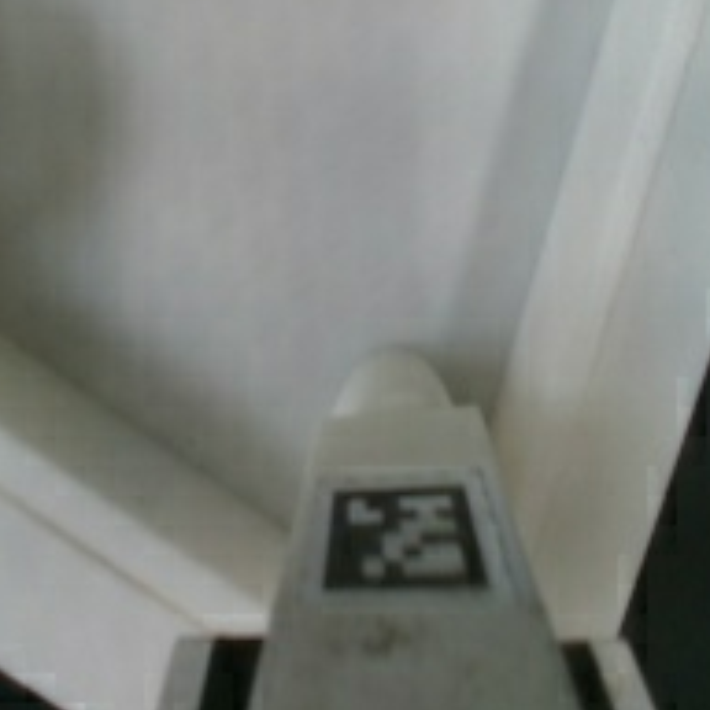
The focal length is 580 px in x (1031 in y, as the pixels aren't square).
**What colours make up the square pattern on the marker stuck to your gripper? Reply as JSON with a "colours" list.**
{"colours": ["black", "white"]}

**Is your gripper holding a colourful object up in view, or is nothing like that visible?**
nothing like that visible

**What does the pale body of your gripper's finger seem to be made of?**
probably plastic

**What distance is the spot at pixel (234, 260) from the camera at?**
5.3 inches

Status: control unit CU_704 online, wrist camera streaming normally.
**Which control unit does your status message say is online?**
The control unit reported online is CU_704.

